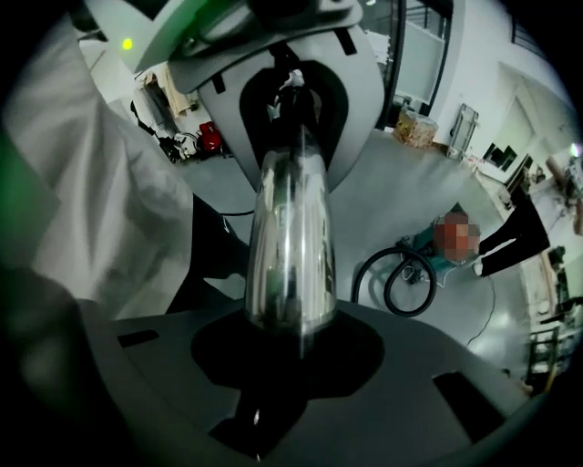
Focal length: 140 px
(1) How far away does the spot at (365, 230) sit from the point where this was shot? Measure in mm. Just the number.
Solution: 970
(2) I'd like the distance from the camera to the spot at (184, 152). Measure in mm. Just the number.
Solution: 1552
(3) How far away does the spot at (363, 197) sit from the point where this was shot? Measure in mm. Just the number.
Solution: 1128
(4) Say the depth of the spot at (363, 167). Measure in mm. Just the number.
Solution: 1344
